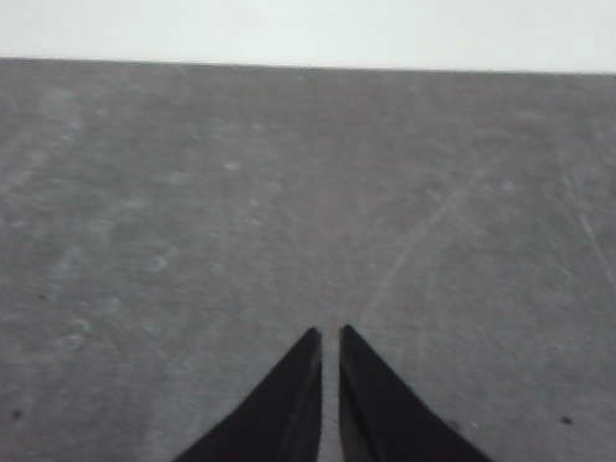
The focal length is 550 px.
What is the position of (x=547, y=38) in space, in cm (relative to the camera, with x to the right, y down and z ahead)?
(29.8, -23.9, 67.6)

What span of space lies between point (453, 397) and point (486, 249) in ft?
0.44

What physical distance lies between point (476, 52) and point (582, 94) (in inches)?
5.34

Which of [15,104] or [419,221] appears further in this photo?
[15,104]

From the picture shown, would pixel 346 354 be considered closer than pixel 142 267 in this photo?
Yes

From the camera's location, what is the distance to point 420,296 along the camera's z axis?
331 mm

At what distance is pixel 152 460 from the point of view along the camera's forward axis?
0.24m

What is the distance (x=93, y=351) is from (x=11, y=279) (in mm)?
87

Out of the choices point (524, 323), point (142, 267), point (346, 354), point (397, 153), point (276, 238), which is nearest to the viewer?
point (346, 354)

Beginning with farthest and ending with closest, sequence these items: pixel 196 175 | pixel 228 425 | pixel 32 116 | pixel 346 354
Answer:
pixel 32 116 > pixel 196 175 > pixel 346 354 > pixel 228 425

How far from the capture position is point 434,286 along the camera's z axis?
0.34m

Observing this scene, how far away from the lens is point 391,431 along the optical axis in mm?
80

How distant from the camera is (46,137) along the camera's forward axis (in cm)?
50.1

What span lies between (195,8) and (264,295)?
46.0 centimetres

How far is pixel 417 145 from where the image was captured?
509 millimetres

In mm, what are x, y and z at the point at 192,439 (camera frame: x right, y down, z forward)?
(-50, 90, 247)

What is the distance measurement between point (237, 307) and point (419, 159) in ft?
0.79

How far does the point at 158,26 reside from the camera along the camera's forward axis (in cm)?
67.0

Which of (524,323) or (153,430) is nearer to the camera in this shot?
(153,430)

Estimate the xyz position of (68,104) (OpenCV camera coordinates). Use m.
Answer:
(-0.242, -0.129, 0.569)

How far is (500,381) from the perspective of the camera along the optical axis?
27.8 centimetres

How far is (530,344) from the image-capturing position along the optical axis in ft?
0.98

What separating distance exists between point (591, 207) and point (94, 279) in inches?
14.17
